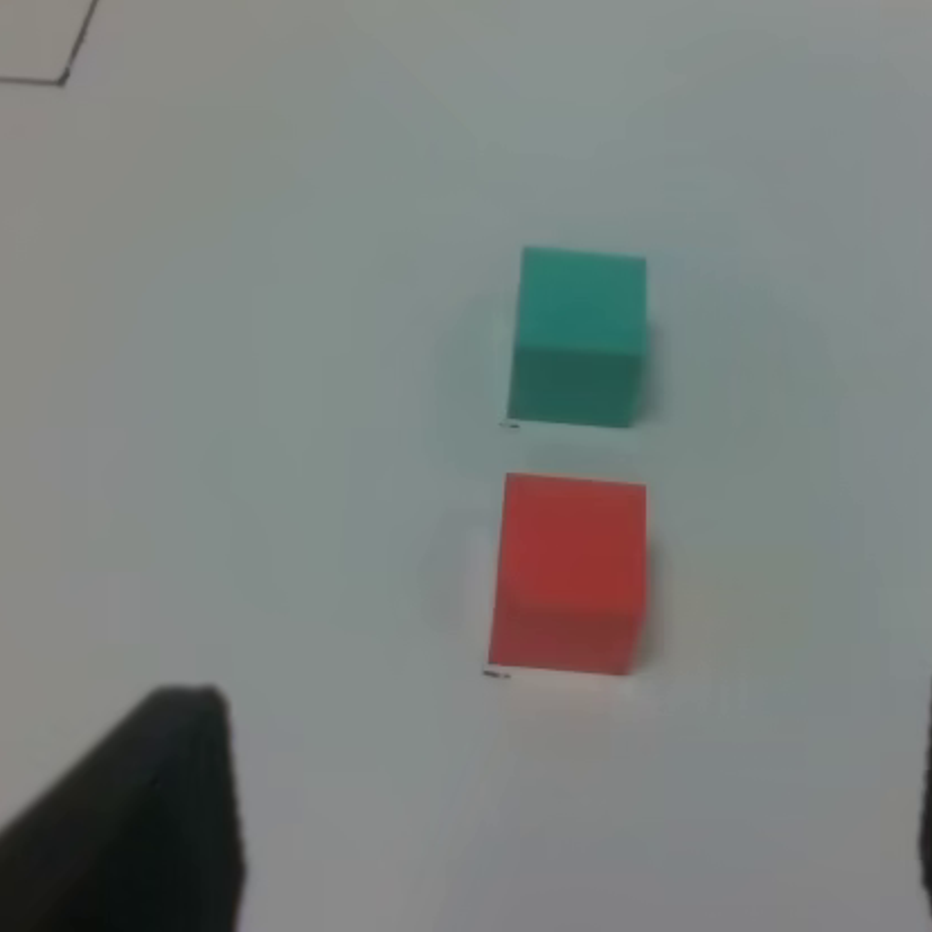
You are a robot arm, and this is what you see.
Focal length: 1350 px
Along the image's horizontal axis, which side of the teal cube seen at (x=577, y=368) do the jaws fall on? left
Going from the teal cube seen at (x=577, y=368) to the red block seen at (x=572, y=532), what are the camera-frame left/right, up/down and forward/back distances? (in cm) left: 0.3 cm, then down: 4.6 cm, then back: 4.7 cm
